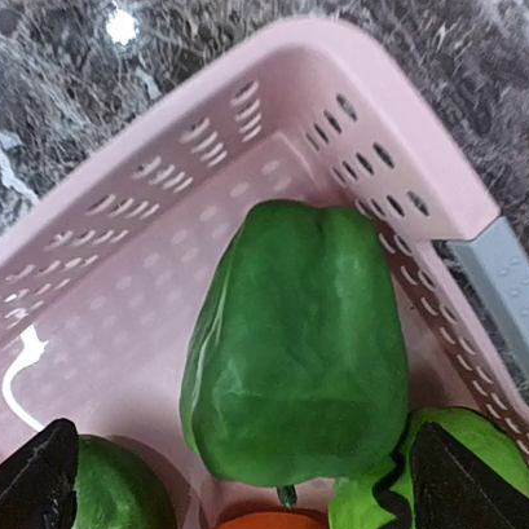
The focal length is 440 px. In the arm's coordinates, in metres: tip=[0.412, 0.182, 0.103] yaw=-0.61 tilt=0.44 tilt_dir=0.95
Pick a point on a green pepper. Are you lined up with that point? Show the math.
Green pepper: pixel (295, 386)
Spot straight below the gripper: (245, 429)
Error right in the image: about 0.013 m
Error up in the image: about 0.011 m
Image right, in the arm's axes = (cos(yaw), sin(yaw)) = (cos(-0.61), sin(-0.61)) = (0.820, -0.573)
Image up, in the arm's axes = (-sin(yaw), cos(yaw)) = (0.573, 0.820)
Move = error right * image right + error up * image up = 0.013 * (0.820, -0.573) + 0.011 * (0.573, 0.820) = (0.017, 0.002) m
Target = tip + move = (0.412, 0.182) + (0.017, 0.002) = (0.429, 0.184) m
Distance to move = sqrt(0.017^2 + 0.002^2) = 0.017 m
Lined up (within 0.02 m)? 0.017 < 0.02, so yes
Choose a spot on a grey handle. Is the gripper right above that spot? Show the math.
Grey handle: pixel (496, 264)
Spot straight below the gripper: (245, 429)
Error right in the image: about 0.059 m
Error up in the image: about 0.043 m
Image right, in the arm's axes = (cos(yaw), sin(yaw)) = (cos(-0.61), sin(-0.61)) = (0.820, -0.573)
Image up, in the arm's axes = (-sin(yaw), cos(yaw)) = (0.573, 0.820)
Move = error right * image right + error up * image up = 0.059 * (0.820, -0.573) + 0.043 * (0.573, 0.820) = (0.073, 0.001) m
Target = tip + move = (0.412, 0.182) + (0.073, 0.001) = (0.485, 0.183) m
Distance to move = sqrt(0.073^2 + 0.001^2) = 0.073 m
Lined up (within 0.02 m)? 0.073 >= 0.02, so no
